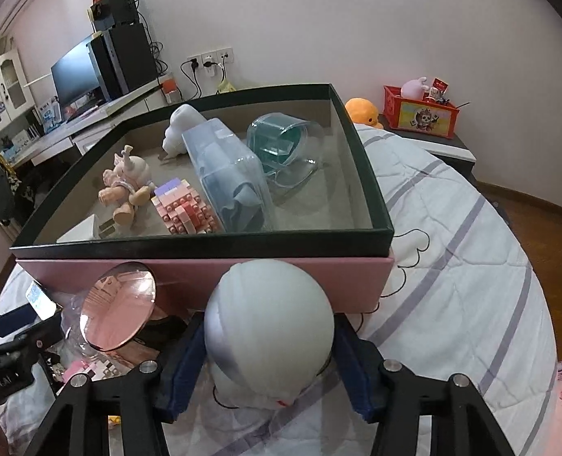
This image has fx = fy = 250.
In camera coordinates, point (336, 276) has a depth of ten centimetres.
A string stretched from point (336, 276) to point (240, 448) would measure nine centimetres.
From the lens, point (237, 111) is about twenty-seven centimetres away.
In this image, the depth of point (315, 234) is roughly nine centimetres.
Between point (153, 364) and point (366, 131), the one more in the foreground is point (153, 364).
